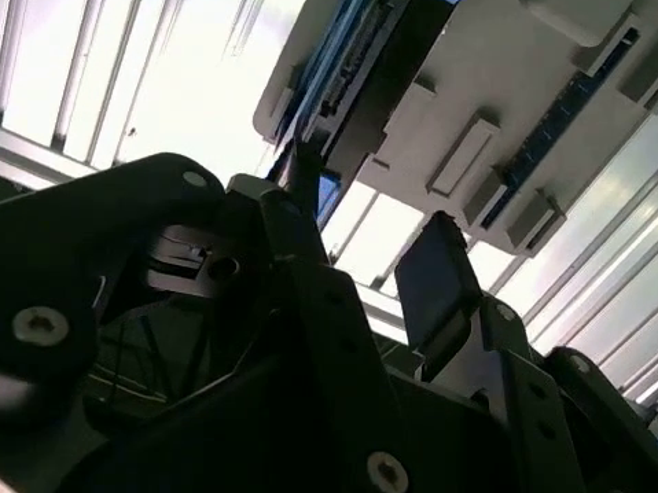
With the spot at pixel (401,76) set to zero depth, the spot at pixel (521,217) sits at 19 centimetres.
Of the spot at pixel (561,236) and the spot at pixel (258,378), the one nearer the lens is the spot at pixel (258,378).
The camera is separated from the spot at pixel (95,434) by 7 centimetres.
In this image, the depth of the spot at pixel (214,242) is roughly 10 centimetres.
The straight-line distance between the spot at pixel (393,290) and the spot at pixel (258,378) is 34 centimetres.
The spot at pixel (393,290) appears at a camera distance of 41 centimetres.
